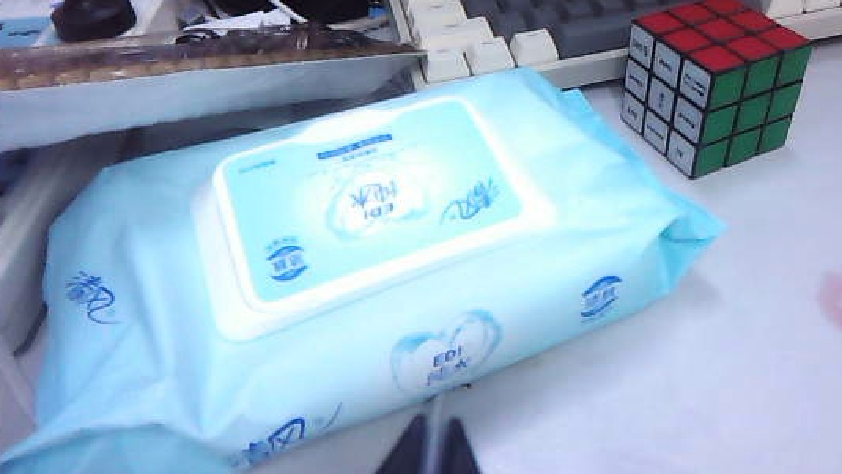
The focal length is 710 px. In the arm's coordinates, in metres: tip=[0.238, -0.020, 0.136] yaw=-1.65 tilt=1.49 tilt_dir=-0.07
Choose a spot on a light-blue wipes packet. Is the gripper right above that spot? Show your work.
Light-blue wipes packet: at (359, 270)
Where the gripper would land: below the image
Error right in the image: about -0.041 m
Error up in the image: about 0.100 m
Image right, in the arm's axes = (cos(yaw), sin(yaw)) = (cos(-1.65), sin(-1.65)) = (-0.079, -0.997)
Image up, in the arm's axes = (-sin(yaw), cos(yaw)) = (0.997, -0.079)
Move = error right * image right + error up * image up = -0.041 * (-0.079, -0.997) + 0.100 * (0.997, -0.079) = (0.103, 0.033) m
New position = tip + move = (0.238, -0.020) + (0.103, 0.033) = (0.341, 0.013) m
Length of the move = sqrt(0.103^2 + 0.033^2) = 0.108 m
Lined up (within 0.02 m)? 0.108 >= 0.02, so no
